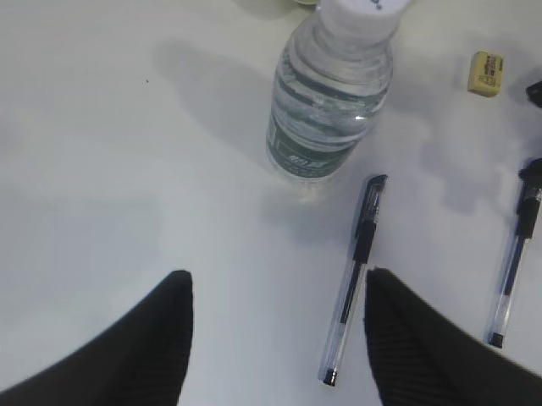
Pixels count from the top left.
Would a stick that only spans the distance from the camera to the yellow eraser be long enough to touch the bottle at pixel (334, 68) from the camera?
a: yes b: no
a
Would light from a torch held at the yellow eraser have to travel right or left across the picture to reach the bottle at pixel (334, 68)?
a: right b: left
b
To find the yellow eraser in the image after spotting the bottle at pixel (334, 68), should I look right or left?
a: right b: left
a
To touch the bottle at pixel (334, 68), would the camera have to travel farther than the yellow eraser is from it?
a: no b: yes
a
